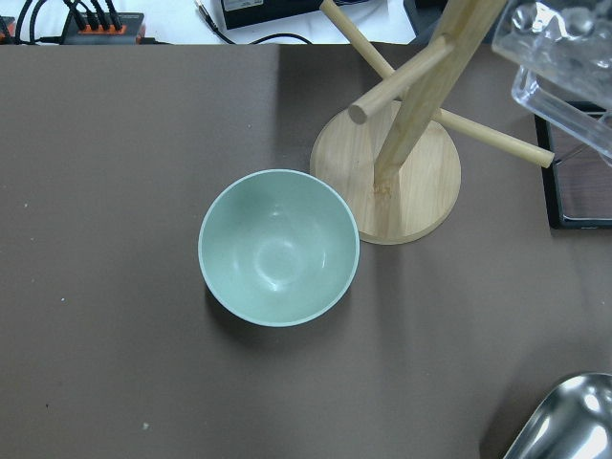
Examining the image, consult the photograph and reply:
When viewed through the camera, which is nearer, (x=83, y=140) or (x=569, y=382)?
(x=569, y=382)

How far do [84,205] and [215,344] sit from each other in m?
0.188

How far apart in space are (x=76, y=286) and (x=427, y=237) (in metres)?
0.337

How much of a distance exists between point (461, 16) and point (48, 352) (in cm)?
41.8

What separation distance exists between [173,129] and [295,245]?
17.5 centimetres

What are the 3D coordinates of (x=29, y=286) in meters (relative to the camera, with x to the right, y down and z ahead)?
(-0.259, 0.054, 0.411)

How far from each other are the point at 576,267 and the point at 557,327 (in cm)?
6.3

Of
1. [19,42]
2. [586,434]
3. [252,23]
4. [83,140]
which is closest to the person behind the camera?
[586,434]

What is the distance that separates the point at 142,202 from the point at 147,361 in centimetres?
15.1

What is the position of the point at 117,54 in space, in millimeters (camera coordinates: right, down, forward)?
(-202, -184, 470)

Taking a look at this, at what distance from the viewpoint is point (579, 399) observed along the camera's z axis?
14.89 inches

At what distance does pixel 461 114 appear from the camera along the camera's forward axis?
0.465 m

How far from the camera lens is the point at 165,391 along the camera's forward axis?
0.393m

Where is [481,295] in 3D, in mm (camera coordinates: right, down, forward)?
(165, 64, 420)

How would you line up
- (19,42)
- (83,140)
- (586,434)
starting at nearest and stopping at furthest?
(586,434) → (83,140) → (19,42)

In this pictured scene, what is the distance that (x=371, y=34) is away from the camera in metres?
0.605

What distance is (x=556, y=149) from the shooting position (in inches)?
17.63

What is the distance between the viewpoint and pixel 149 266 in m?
0.419

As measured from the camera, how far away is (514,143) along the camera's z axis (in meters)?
0.278

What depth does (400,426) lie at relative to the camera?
39.1cm

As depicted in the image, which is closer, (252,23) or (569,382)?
(569,382)

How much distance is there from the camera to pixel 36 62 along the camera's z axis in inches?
18.34

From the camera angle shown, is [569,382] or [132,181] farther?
[132,181]
